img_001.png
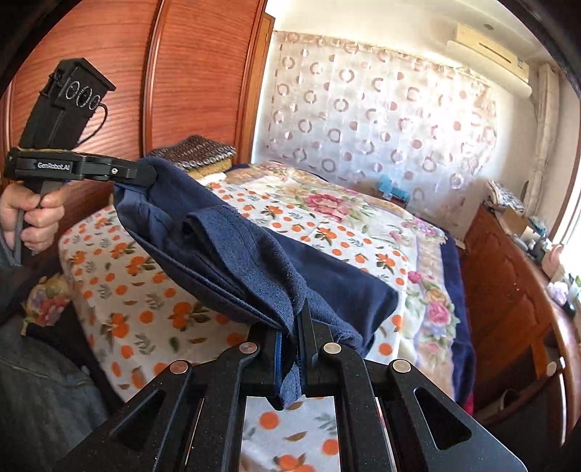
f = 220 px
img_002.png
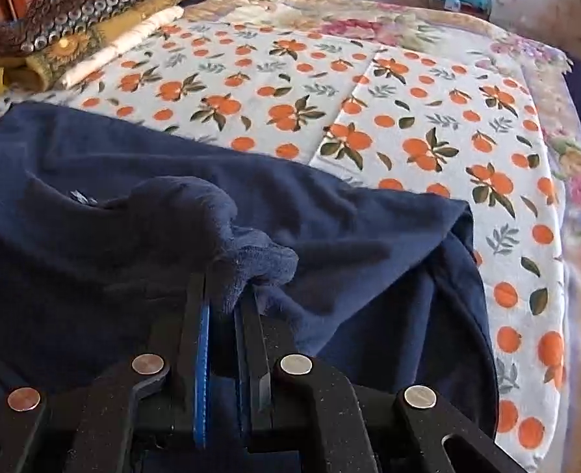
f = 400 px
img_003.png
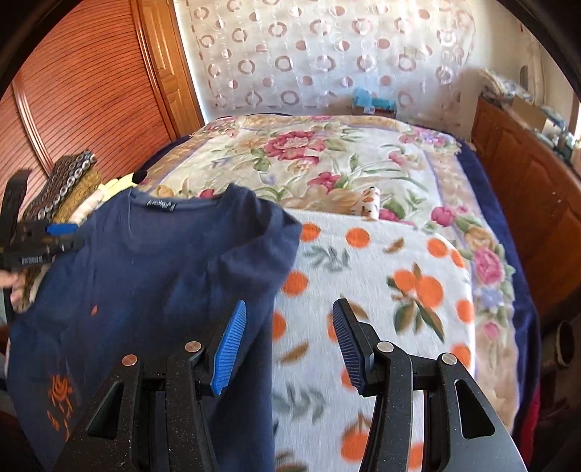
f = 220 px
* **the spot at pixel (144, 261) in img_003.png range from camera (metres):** 0.17
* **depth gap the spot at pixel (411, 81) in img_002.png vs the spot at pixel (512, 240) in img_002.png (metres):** 0.15
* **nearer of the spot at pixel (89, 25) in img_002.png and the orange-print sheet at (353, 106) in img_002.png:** orange-print sheet at (353, 106) in img_002.png
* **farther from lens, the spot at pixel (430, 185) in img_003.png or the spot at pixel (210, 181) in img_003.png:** spot at pixel (210, 181) in img_003.png
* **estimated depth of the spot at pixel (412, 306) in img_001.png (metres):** 0.75
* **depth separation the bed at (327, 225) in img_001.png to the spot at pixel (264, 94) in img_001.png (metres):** 1.57
